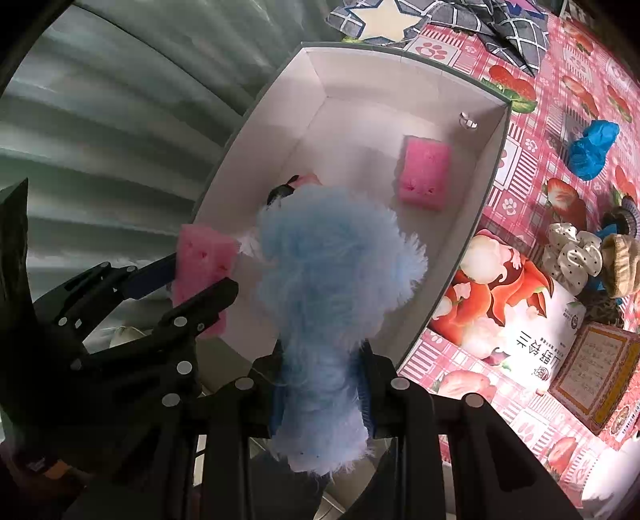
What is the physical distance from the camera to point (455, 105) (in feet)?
0.548

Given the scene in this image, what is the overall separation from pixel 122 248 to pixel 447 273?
0.756m

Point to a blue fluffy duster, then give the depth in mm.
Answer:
[331, 272], 80 mm

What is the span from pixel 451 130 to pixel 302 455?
0.984 feet

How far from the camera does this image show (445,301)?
0.166 m

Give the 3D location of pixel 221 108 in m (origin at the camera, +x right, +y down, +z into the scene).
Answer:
(-0.287, -0.466, 0.541)

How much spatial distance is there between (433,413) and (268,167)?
0.867 feet

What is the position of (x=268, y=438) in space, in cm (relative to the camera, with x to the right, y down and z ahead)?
(-1.7, 5.3, 6.5)

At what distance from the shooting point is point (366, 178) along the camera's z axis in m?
0.245

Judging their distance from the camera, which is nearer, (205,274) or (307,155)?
(205,274)

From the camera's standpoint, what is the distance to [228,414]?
0.207ft

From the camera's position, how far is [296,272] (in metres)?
0.082

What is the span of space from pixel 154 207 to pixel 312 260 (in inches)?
27.61

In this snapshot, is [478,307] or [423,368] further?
[423,368]

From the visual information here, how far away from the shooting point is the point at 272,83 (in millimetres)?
177

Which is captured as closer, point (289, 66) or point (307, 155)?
point (289, 66)

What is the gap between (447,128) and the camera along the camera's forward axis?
20.8 cm

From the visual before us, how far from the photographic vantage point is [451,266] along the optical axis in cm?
14.6
